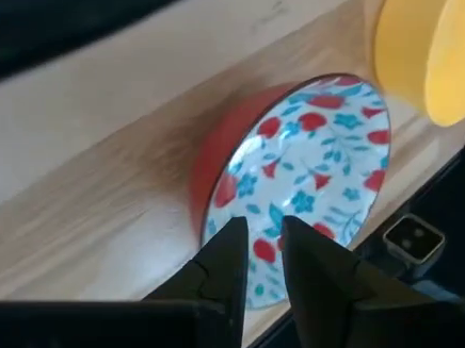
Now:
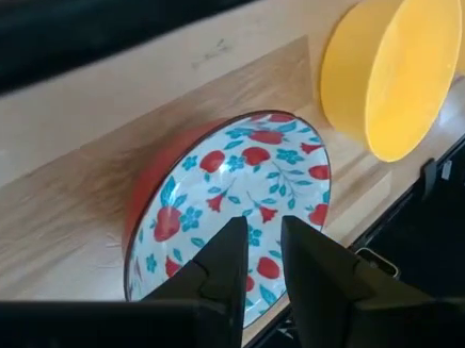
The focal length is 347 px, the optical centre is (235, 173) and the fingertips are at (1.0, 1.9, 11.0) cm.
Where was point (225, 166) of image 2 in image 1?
[281, 133]
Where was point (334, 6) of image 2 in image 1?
out of view
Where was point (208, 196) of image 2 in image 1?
[263, 163]
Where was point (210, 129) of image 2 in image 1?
[279, 96]
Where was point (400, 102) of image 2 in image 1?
[457, 63]
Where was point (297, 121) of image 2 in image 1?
[363, 84]
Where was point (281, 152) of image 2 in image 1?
[339, 117]
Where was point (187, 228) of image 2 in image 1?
[242, 194]
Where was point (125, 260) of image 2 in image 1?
[199, 225]
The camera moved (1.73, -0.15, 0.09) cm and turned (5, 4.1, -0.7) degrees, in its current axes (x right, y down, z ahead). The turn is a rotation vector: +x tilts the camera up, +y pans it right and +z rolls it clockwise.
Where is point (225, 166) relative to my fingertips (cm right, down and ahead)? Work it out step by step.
In image 1: (281, 133)
Lens distortion: small
Corrected for the turn = (281, 133) rotated by (-5, -4.1, 0.7) degrees = (256, 164)
Parallax in x = 256 - 225 = 31 px
Pixels from centre = 256 - 235 = 21 px
Depth = (focal length * move right - pixels from centre * move ahead) / parallax = (347 * 1.73 - 21 * 0.09) / 31 = (600.31 - 1.89) / 31 = 598.42 / 31 = 19.3 cm
Right of the camera = (x - centre x) * depth / focal length = (225 - 235) * 19.3 / 347 = -0.6 cm
Down from the camera = (y - centre y) * depth / focal length = (166 - 173) * 19.3 / 347 = -0.4 cm
From the fingertips = (right, down, depth) - fingertips = (-0.6, -0.4, 19.3) - (1.0, 1.9, 11.0) = (-1.6, -2.3, 8.3) cm
Between the fingers? no
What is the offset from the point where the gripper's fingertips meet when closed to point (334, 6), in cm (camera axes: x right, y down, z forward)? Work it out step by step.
In image 1: out of view, so can't triangulate
Estimated depth: about 22.6 cm
Right of the camera = (x - centre x) * depth / focal length = (334 - 235) * 22.6 / 347 = 6.4 cm
Down from the camera = (y - centre y) * depth / focal length = (6 - 173) * 22.6 / 347 = -10.9 cm
From the fingertips = (right, down, depth) - fingertips = (6.4, -10.9, 22.6) - (1.0, 1.9, 11.0) = (5.4, -12.8, 11.6) cm
Between the fingers? no
